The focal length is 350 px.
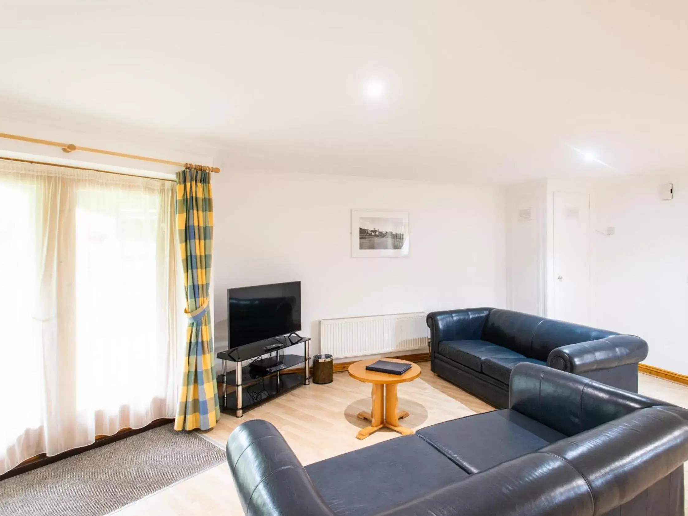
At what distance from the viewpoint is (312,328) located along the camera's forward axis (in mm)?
4373

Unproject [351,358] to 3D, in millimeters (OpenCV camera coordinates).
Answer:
(110, 1300, 4550)

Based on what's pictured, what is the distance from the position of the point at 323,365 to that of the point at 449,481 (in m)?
2.53

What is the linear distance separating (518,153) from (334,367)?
10.4 ft

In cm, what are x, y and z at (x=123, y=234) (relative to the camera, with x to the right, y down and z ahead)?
(-180, -20, 293)

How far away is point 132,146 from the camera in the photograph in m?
2.78

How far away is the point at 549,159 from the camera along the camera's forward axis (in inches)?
140

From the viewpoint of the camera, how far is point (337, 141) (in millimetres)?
2995

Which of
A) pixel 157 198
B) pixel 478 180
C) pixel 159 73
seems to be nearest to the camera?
pixel 159 73

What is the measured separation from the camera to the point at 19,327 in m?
2.49

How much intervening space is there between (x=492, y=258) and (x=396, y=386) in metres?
3.03

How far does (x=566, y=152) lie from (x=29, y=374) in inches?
187

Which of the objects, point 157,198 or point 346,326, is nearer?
point 157,198

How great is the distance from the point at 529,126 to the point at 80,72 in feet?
9.31

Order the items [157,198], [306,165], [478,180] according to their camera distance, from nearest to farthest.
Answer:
[157,198] < [306,165] < [478,180]

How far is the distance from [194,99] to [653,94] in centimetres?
274

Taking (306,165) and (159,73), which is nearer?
(159,73)

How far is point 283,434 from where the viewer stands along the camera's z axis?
301 cm

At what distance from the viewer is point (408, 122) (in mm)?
2528

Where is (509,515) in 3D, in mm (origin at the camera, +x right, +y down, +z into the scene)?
(496, 770, 1035)

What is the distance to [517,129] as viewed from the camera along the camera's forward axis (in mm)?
2643

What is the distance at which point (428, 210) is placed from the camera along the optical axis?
16.1 feet
